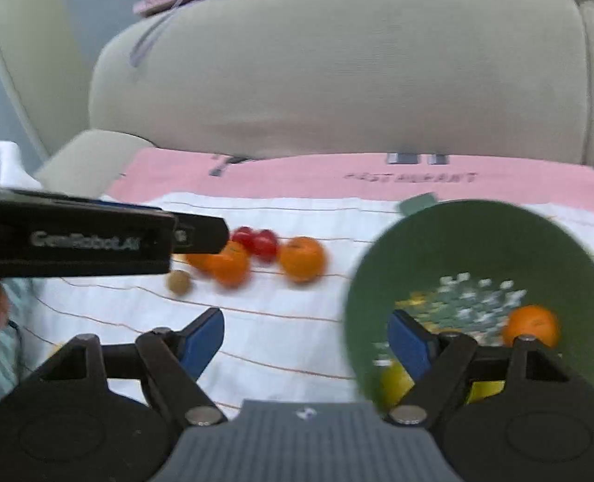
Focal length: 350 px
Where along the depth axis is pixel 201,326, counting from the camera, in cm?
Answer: About 11.3 centimeters
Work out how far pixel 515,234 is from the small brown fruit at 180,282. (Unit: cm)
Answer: About 32.0 centimeters
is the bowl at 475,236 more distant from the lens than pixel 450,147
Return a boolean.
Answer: False
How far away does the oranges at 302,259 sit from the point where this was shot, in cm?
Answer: About 31.8 centimeters
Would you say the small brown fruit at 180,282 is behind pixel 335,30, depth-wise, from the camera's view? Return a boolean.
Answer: False
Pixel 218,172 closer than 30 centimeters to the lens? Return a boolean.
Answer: False
